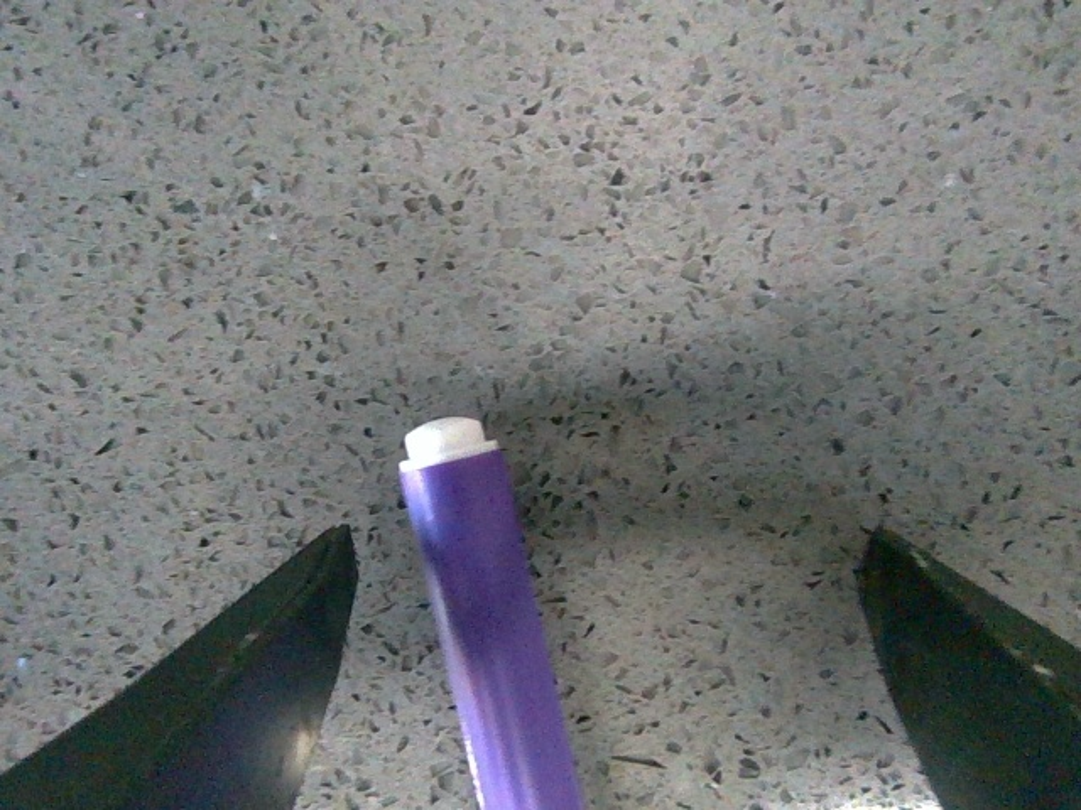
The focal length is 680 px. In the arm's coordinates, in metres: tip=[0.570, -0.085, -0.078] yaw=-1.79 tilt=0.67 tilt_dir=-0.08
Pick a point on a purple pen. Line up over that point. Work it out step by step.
Purple pen: pixel (456, 476)
Where the gripper would land: (598, 552)
Offset right in the image: about -0.021 m
Offset up in the image: about 0.011 m
Image right, in the arm's axes = (cos(yaw), sin(yaw)) = (cos(-1.79), sin(-1.79)) = (-0.217, -0.976)
Image up, in the arm's axes = (-sin(yaw), cos(yaw)) = (0.976, -0.217)
Move = offset right * image right + offset up * image up = -0.021 * (-0.217, -0.976) + 0.011 * (0.976, -0.217) = (0.015, 0.018) m
Goal = tip + move = (0.570, -0.085) + (0.015, 0.018) = (0.585, -0.067) m
Length of the move = sqrt(0.015^2 + 0.018^2) = 0.023 m
Already lined up (within 0.02 m)? 0.023 >= 0.02, so no
